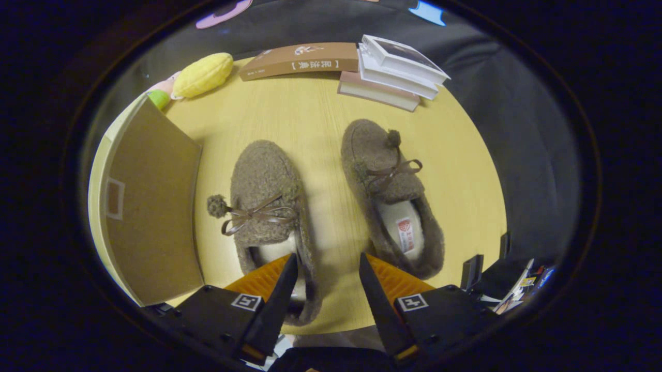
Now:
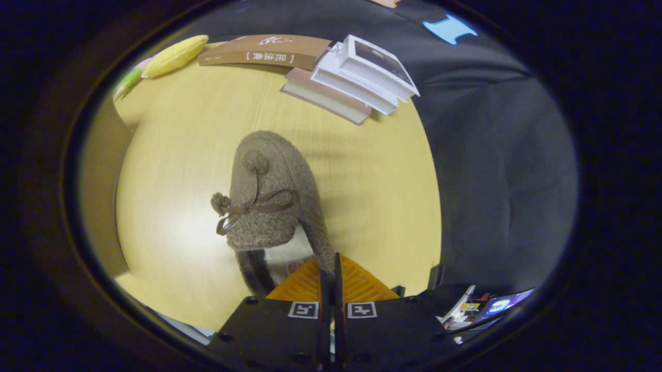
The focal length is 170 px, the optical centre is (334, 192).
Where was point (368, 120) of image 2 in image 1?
[418, 107]
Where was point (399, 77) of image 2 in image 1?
[428, 66]
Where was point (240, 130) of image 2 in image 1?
[320, 129]
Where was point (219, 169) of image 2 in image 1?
[314, 163]
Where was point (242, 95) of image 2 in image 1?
[306, 101]
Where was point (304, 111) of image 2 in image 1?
[366, 107]
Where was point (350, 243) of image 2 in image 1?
[436, 212]
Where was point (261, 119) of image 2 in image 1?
[334, 118]
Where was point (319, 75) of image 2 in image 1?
[366, 75]
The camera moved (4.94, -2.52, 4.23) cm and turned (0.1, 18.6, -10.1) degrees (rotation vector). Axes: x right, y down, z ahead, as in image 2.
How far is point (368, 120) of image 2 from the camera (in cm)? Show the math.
In image 1: (418, 107)
Lens distortion: too large to triangulate
Estimated depth ≈ 31.6 cm
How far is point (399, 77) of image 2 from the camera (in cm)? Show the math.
In image 1: (428, 66)
Lens distortion: too large to triangulate
Estimated depth ≈ 23.4 cm
